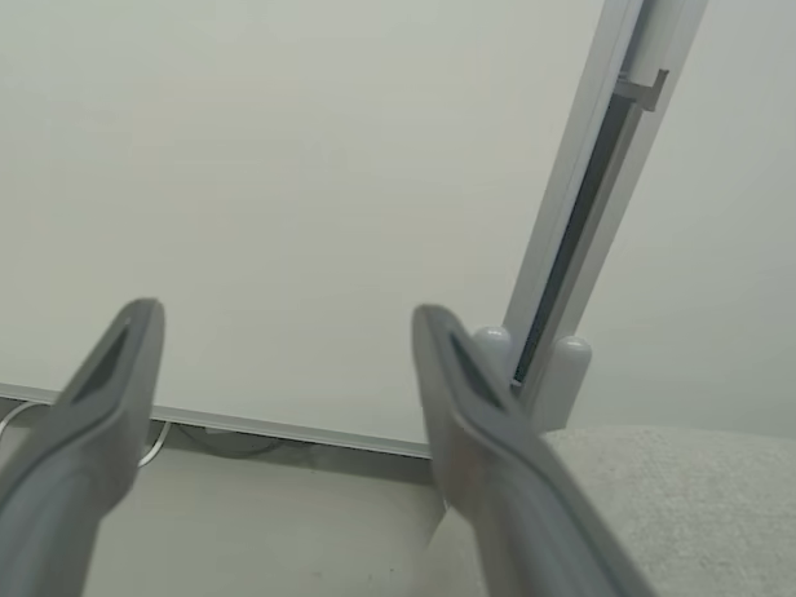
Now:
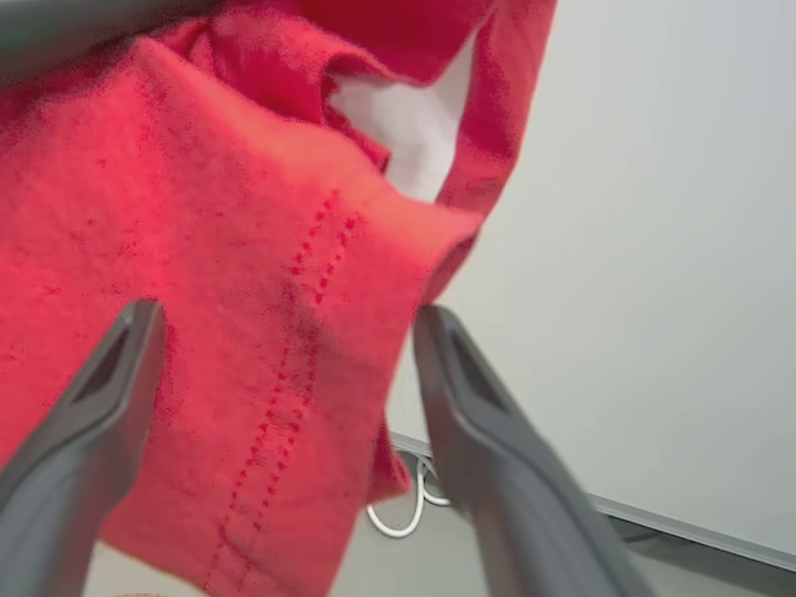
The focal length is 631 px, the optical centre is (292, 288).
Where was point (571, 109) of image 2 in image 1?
[134, 8]
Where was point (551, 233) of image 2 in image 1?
[135, 148]
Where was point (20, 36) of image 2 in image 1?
moved
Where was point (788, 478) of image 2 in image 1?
[376, 371]
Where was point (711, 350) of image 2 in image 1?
[297, 259]
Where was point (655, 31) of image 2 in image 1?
out of view
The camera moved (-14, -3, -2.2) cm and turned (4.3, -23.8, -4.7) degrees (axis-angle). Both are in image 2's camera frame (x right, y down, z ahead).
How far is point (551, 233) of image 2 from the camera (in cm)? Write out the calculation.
Match in image 1: (135, 148)
Lens distortion: small
Corrected for the turn = (135, 148) rotated by (-4.3, 23.8, 4.7) degrees = (411, 198)
Shift in x = 411 - 551 = -140 px
Pixels from centre = 411 - 292 = 119 px
Depth = (focal length * move right - pixels from centre * move ahead) / shift = (631 * (-14) - 119 * (-2.2)) / (-140) = (-8834 - (-261.8)) / (-140) = -8572.2 / (-140) = 61.2 cm
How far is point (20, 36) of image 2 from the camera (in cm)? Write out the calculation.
Match in image 1: it moved, so can't triangulate
Depth ≈ 10.9 cm
